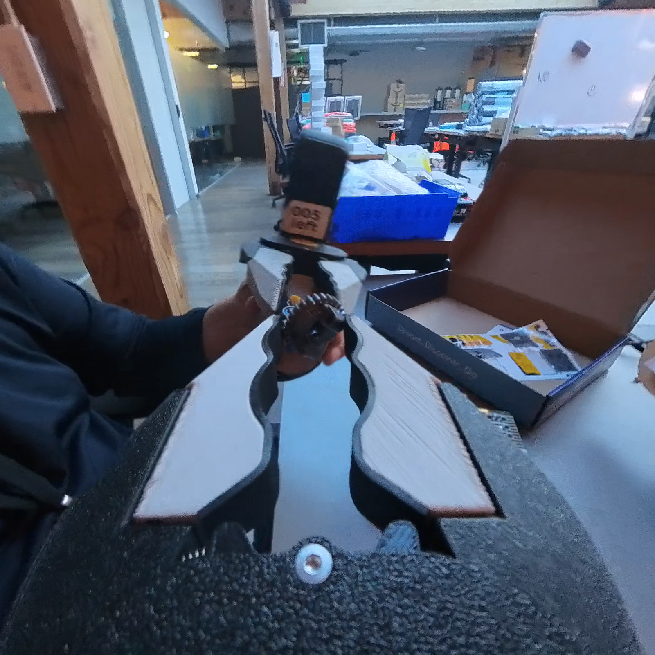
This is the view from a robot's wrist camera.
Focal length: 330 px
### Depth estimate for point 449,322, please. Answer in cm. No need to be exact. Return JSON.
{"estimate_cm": 64}

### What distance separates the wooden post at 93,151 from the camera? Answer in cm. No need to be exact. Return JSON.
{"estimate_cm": 72}

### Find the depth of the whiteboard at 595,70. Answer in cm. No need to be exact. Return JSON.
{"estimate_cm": 248}

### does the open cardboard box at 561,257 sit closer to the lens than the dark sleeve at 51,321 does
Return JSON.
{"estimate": false}

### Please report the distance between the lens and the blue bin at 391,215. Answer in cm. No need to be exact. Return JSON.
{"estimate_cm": 77}

